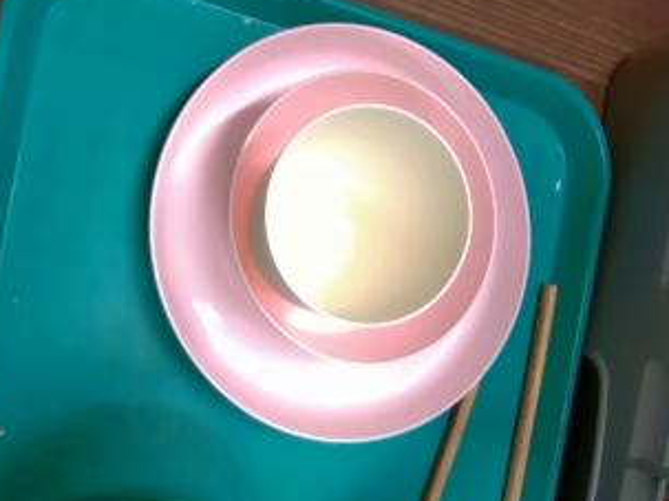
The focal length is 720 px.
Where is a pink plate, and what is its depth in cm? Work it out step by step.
Pixel: (330, 400)
Endpoints: (340, 25), (340, 440)
Span in pixels = 440 − 25 = 415 px
Physical span ≈ 18.7 cm
Depth = focal length × physical span / span in pixels = 720 × 18.7 / 415 = 32.4 cm
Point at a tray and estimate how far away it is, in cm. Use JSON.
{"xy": [122, 438], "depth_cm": 31.7}
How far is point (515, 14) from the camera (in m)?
0.369
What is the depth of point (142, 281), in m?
0.316
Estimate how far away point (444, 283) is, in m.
0.254
